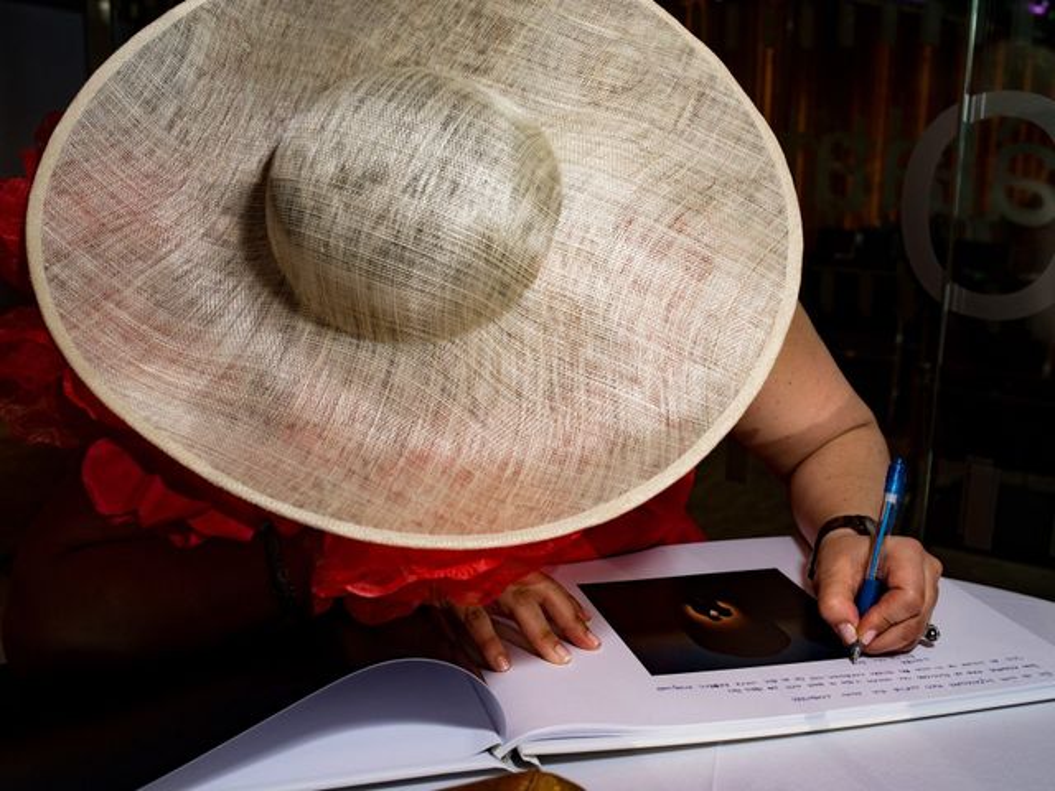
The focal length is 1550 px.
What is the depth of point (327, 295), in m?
0.872
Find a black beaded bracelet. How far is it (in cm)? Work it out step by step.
Pixel: (281, 574)
Edges: (264, 523), (294, 618)
Size in the image = √((294 - 264)² + (618 - 523)²) = 100 px
Physical size ≈ 6.9 cm
Depth = focal length × physical size / size in the image = 1550 × 6.9 / 100 = 107.0 cm
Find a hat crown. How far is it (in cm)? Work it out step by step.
Pixel: (409, 205)
Edges: (267, 224), (557, 185)
Size in the image = √((557 - 267)² + (224 - 185)²) = 293 px
Physical size ≈ 15.9 cm
Depth = focal length × physical size / size in the image = 1550 × 15.9 / 293 = 84.1 cm
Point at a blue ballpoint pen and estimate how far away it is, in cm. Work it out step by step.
Pixel: (877, 546)
Edges: (853, 661), (900, 460)
Size in the image = √((900 - 853)² + (661 - 460)²) = 206 px
Physical size ≈ 13.9 cm
Depth = focal length × physical size / size in the image = 1550 × 13.9 / 206 = 104.6 cm
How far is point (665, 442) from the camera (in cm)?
86.7
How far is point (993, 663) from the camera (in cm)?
97.5
